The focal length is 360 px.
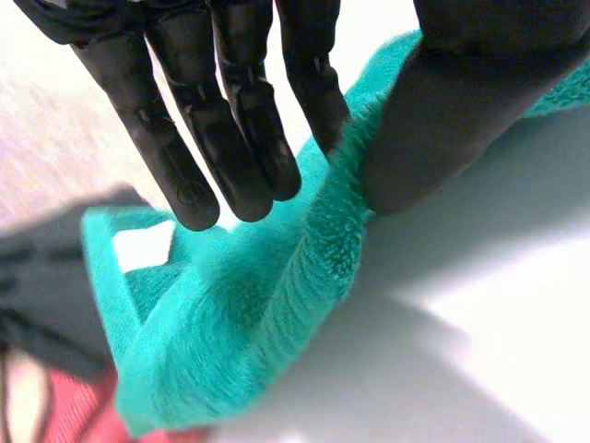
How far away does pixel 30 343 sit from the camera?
23.1 cm

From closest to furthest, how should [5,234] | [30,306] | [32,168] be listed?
[30,306], [5,234], [32,168]

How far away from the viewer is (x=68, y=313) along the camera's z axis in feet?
0.77

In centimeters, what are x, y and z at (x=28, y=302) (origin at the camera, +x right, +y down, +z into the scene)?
(-17.1, 5.0, 22.9)

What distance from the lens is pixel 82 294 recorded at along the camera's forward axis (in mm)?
241

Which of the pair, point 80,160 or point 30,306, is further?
point 80,160

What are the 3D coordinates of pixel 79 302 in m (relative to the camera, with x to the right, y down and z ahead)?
(-0.143, 0.051, 0.237)

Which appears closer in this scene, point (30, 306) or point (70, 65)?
point (30, 306)

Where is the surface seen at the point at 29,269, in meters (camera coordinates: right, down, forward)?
(-0.185, 0.031, 0.249)

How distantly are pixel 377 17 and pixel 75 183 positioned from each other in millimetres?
657

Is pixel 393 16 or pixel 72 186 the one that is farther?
pixel 393 16

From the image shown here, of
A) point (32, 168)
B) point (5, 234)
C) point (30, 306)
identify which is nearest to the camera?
point (30, 306)

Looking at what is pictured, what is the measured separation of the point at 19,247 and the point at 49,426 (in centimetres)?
12.5

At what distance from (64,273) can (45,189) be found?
37.4 cm

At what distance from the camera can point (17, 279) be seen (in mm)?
241

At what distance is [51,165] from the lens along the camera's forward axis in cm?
54.1

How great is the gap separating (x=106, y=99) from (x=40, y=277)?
40.8 cm

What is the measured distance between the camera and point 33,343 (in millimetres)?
231

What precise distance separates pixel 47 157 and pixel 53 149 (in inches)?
0.56

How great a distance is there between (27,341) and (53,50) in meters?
0.47

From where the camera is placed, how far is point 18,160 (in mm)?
523

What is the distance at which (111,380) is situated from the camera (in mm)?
242

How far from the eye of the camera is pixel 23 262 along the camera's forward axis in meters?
0.26
